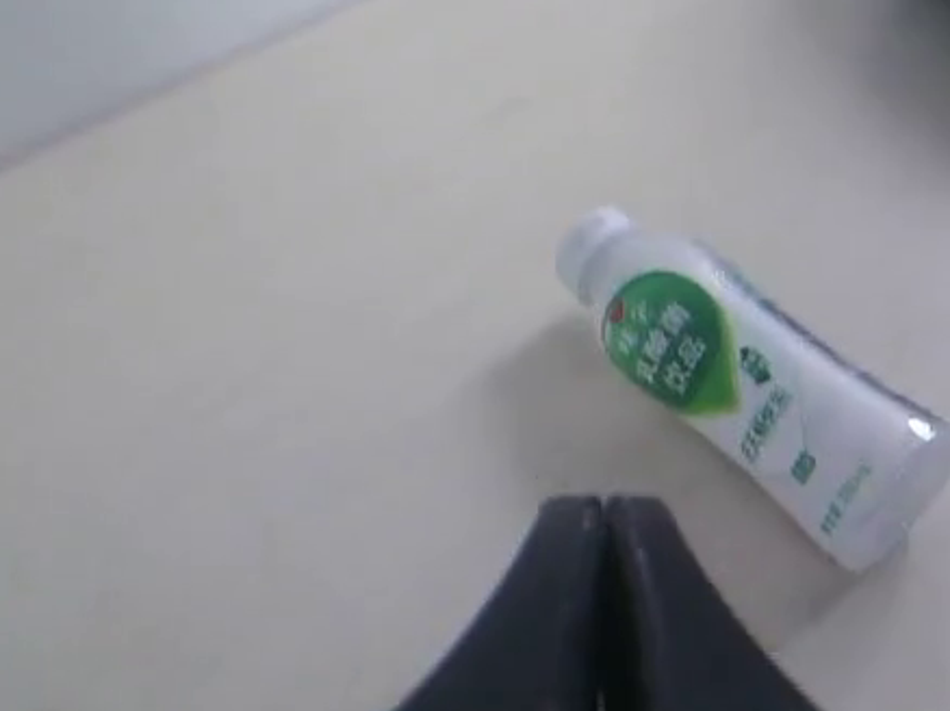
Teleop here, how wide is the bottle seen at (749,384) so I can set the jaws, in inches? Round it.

2 in

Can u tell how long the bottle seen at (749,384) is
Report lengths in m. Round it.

0.18 m

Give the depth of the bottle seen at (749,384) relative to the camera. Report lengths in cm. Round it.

39 cm

